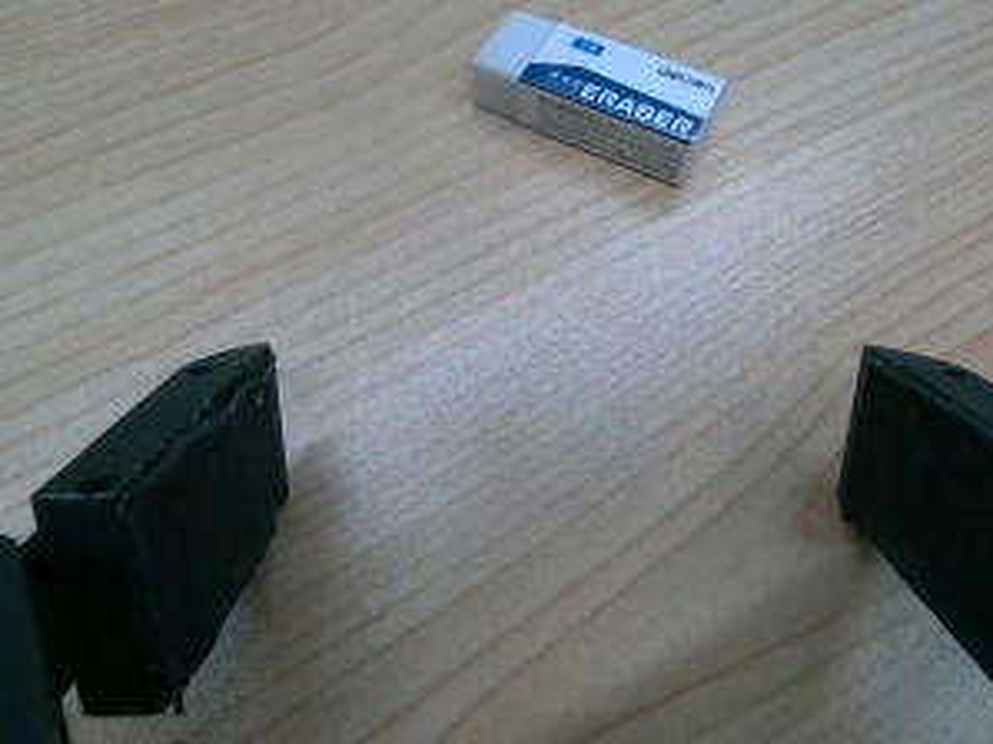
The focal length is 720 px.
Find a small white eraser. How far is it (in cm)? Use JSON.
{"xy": [616, 101], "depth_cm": 12.4}
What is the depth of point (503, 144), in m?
0.134
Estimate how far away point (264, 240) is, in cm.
12.4
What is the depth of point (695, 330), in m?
0.115
